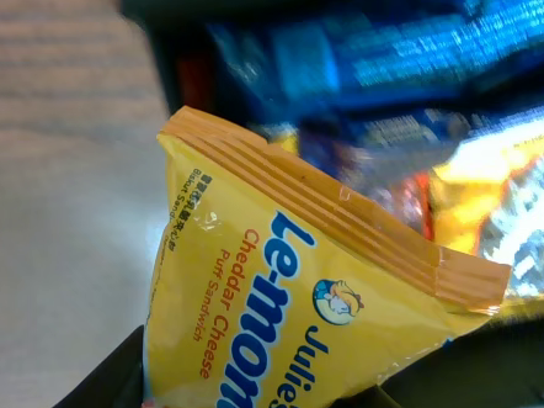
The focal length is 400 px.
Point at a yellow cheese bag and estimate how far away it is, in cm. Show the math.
Location: (307, 296)
Opposite edges: (156, 265), (503, 290)
Apparent size = √((503 - 156)² + (290 - 265)²) = 348 px
Physical size ≈ 5.8 cm
Depth = focal length · physical size / apparent size = 400 · 5.8 / 348 = 6.7 cm
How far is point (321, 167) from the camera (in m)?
0.136
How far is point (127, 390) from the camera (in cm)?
6.7
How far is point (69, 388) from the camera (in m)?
0.250
